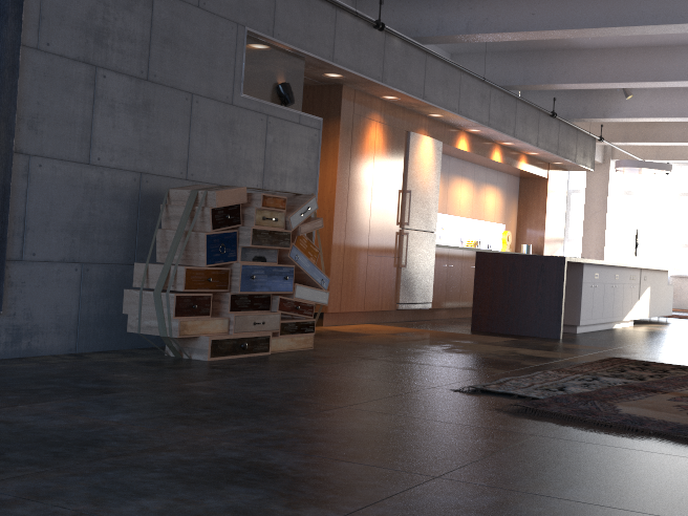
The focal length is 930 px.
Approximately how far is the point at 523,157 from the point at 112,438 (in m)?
12.3

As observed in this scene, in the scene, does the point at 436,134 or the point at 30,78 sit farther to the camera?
the point at 436,134

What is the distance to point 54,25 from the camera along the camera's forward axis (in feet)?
21.2

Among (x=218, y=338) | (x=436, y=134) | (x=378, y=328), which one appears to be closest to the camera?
(x=218, y=338)

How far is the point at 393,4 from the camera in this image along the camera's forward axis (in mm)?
11229

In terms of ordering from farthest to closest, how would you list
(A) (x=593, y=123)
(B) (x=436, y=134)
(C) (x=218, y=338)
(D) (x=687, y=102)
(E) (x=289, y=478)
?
(A) (x=593, y=123), (D) (x=687, y=102), (B) (x=436, y=134), (C) (x=218, y=338), (E) (x=289, y=478)

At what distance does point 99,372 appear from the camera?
19.2 ft

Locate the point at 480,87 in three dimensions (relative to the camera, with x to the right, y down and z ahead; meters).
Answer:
(1.85, -2.31, 12.46)

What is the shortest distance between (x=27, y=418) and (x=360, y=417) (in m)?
1.52

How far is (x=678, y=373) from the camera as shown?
24.0 feet

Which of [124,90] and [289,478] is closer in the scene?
[289,478]

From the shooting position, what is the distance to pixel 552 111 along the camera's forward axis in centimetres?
1474

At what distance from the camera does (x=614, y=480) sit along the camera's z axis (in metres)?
3.51

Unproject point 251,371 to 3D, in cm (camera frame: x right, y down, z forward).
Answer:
(-60, 75, 626)

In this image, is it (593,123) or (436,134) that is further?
(593,123)

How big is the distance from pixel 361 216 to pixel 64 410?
6700 mm

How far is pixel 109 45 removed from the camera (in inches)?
271

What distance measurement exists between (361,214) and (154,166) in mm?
3963

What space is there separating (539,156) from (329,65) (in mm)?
7082

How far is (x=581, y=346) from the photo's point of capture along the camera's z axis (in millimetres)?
9687

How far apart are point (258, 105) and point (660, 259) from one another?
1731 cm

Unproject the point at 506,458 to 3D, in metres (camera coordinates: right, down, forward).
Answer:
(0.68, 0.84, 3.84)

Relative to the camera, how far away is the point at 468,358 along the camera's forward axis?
787 centimetres
